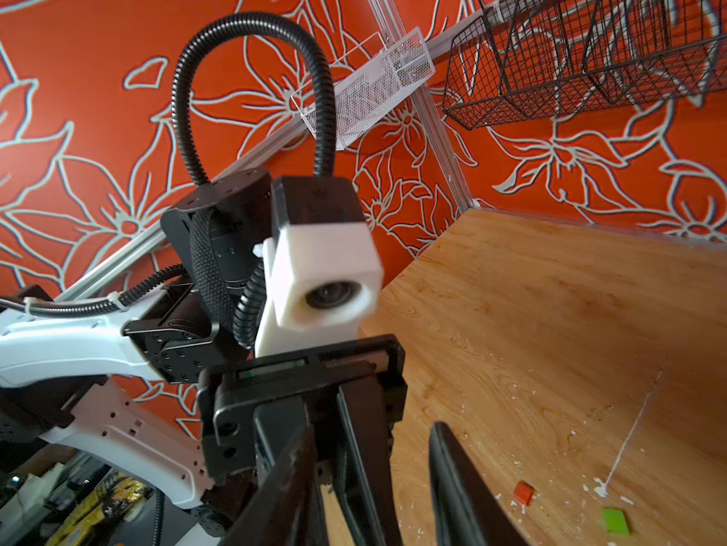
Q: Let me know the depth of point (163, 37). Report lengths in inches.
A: 21.7 in.
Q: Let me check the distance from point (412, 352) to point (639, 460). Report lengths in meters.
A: 0.350 m.
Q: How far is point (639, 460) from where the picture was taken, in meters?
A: 0.319 m.
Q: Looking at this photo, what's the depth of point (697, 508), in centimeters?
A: 27.6 cm.
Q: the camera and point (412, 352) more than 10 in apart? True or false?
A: True.
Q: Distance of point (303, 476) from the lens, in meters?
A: 0.080 m.
